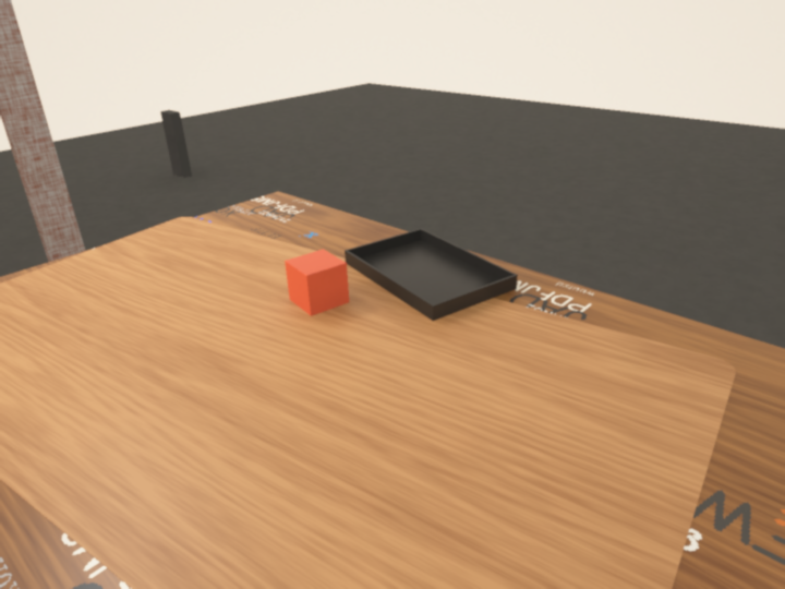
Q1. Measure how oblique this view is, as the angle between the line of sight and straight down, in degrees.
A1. 62

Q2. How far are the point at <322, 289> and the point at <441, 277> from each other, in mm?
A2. 107

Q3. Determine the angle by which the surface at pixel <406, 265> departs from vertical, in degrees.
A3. 90

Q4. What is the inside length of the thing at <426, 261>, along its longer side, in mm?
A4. 125

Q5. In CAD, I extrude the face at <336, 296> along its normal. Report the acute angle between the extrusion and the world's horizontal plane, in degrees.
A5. 0

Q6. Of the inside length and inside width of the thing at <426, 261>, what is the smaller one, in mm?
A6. 81

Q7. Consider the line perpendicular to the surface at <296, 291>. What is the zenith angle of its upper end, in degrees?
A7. 90

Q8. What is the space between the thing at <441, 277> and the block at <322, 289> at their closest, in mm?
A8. 35

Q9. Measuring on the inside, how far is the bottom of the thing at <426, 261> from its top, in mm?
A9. 11

